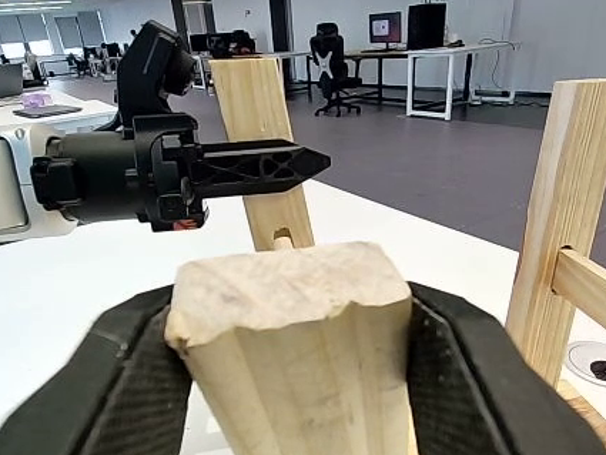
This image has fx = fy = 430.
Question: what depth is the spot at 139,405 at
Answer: Around 0.065 m

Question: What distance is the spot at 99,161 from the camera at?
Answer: Around 0.227 m

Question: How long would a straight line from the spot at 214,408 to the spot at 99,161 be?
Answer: Around 0.181 m

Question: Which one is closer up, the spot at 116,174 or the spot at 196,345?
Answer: The spot at 196,345

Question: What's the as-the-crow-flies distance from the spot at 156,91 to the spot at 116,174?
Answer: Around 0.048 m

